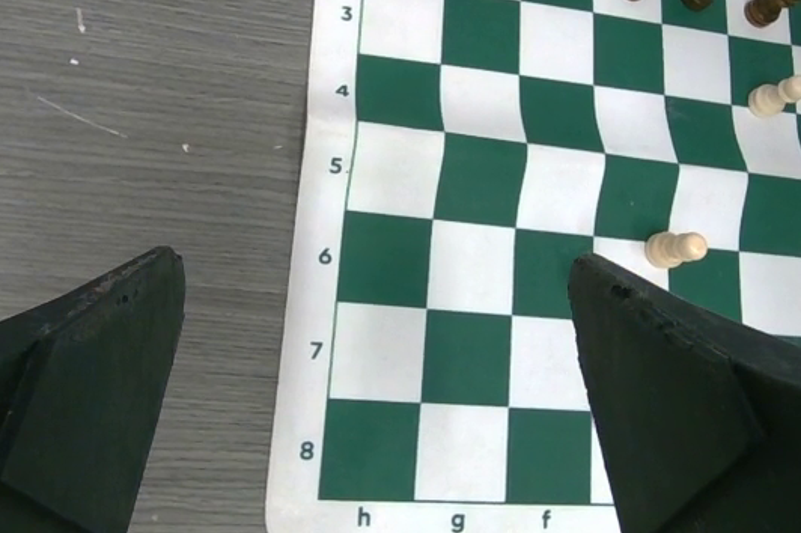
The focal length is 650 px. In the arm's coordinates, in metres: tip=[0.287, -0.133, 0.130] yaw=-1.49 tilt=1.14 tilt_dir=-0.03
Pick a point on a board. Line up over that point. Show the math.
Board: at (533, 130)
Going straight down, the gripper lands at: (313, 307)
Gap right in the image ≈ 0.092 m
Gap up in the image ≈ 0.077 m
Image right, in the arm's axes = (cos(yaw), sin(yaw)) = (cos(-1.49), sin(-1.49)) = (0.081, -0.997)
Image up, in the arm's axes = (-sin(yaw), cos(yaw)) = (0.997, 0.081)
Move = gap right × image right + gap up × image up = 0.092 × (0.081, -0.997) + 0.077 × (0.997, 0.081) = (0.084, -0.085) m
Goal = tip + move = (0.287, -0.133) + (0.084, -0.085) = (0.371, -0.218) m
Distance to move = √(0.084² + (-0.085)²) = 0.120 m
Lined up before the move (within 0.02 m)? 0.120 ≥ 0.02, so no
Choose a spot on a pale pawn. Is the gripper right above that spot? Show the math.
Pale pawn: at (670, 247)
Going straight down, the gripper lands at: (313, 307)
Gap right in the image ≈ 0.151 m
Gap up in the image ≈ 0.026 m
Image right, in the arm's axes = (cos(yaw), sin(yaw)) = (cos(-1.49), sin(-1.49)) = (0.081, -0.997)
Image up, in the arm's axes = (-sin(yaw), cos(yaw)) = (0.997, 0.081)
Move = gap right × image right + gap up × image up = 0.151 × (0.081, -0.997) + 0.026 × (0.997, 0.081) = (0.038, -0.148) m
Goal = tip + move = (0.287, -0.133) + (0.038, -0.148) = (0.325, -0.281) m
Distance to move = √(0.038² + (-0.148)²) = 0.153 m
Lined up (within 0.02 m)? 0.153 ≥ 0.02, so no
